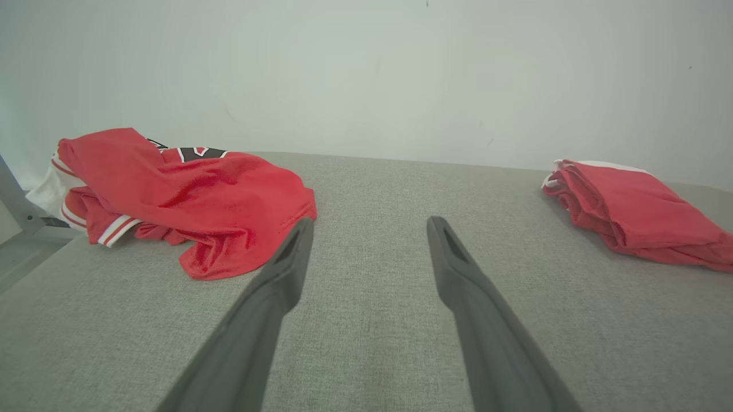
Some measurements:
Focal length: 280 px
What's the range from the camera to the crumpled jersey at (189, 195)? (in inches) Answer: 10.7 in or so.
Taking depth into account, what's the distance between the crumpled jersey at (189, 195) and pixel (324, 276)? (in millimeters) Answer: Straight line: 160 mm.
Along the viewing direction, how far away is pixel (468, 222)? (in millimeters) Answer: Approximately 312 mm.
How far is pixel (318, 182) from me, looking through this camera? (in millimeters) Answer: Close to 385 mm.
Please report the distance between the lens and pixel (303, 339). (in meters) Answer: Close to 0.199 m.
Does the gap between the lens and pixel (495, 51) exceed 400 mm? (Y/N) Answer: Y
